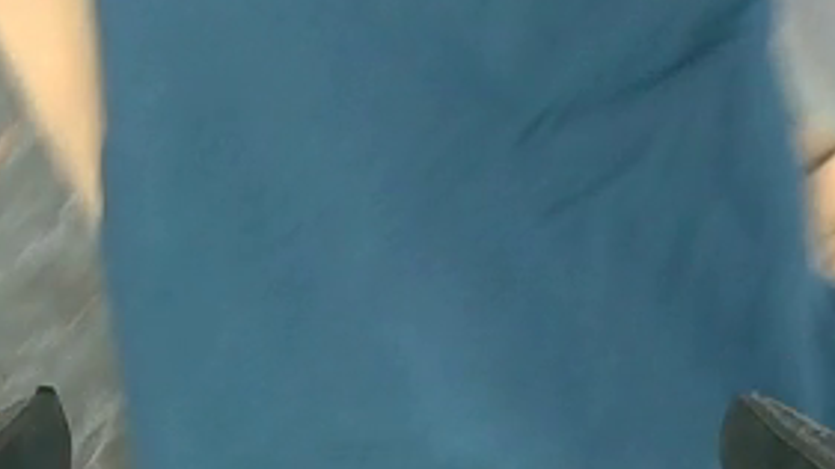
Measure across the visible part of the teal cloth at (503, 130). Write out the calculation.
Real size ≈ 19.9 cm
Opposite edges: (106, 169), (783, 103)
Size in pixels = √((783 - 106)² + (169 - 103)²) = 680 px
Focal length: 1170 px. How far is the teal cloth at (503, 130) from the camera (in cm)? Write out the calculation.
Distance from the camera = focal length · real size / size in pixels = 1170 · 19.9 / 680 = 34.2 cm
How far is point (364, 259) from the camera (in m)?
0.352
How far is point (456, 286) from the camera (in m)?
0.351
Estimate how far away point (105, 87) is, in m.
0.354
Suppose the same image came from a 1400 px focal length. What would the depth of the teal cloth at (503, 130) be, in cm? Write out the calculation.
Distance from the camera = focal length · real size / size in pixels = 1400 · 19.9 / 680 = 41.0 cm
